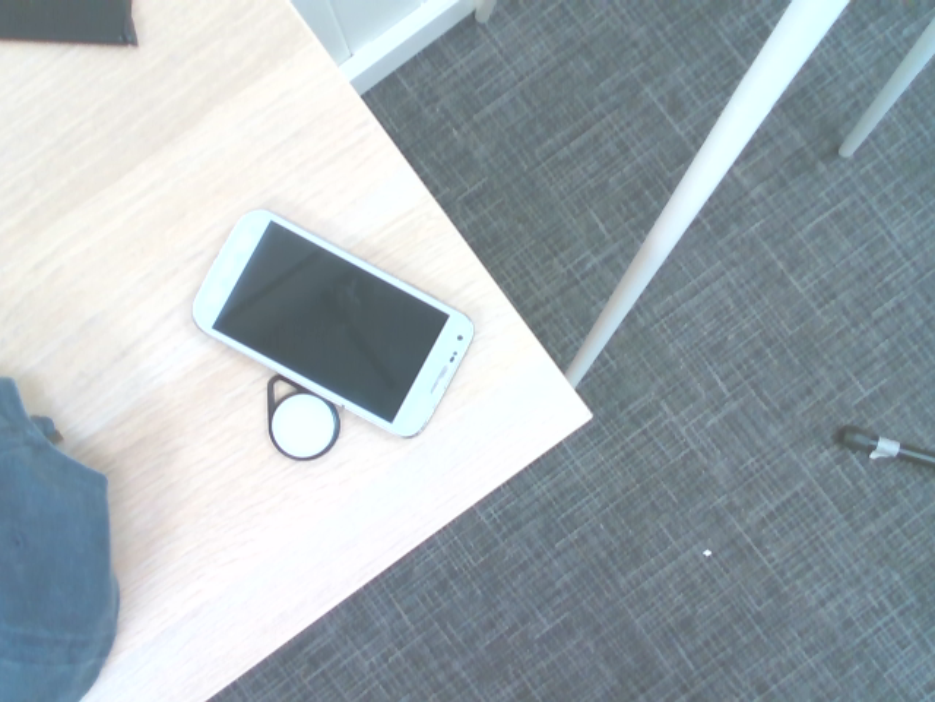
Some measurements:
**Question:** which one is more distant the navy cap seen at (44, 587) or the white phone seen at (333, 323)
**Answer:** the white phone

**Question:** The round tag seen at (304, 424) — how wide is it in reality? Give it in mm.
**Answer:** about 37 millimeters

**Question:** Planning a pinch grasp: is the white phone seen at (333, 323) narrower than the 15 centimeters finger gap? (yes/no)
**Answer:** yes

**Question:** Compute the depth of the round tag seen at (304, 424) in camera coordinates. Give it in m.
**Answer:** about 0.441 meters

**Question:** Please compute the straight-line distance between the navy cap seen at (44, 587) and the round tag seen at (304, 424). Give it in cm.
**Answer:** about 13.3 centimeters

